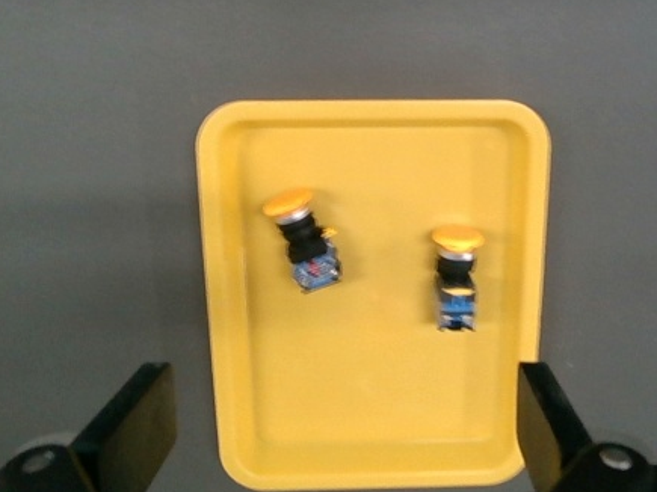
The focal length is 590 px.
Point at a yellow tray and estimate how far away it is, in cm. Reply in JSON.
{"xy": [343, 393], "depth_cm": 51.6}
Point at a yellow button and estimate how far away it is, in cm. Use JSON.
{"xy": [461, 239], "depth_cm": 45.4}
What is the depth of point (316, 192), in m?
0.48
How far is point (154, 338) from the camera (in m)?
0.50
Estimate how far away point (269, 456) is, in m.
0.52
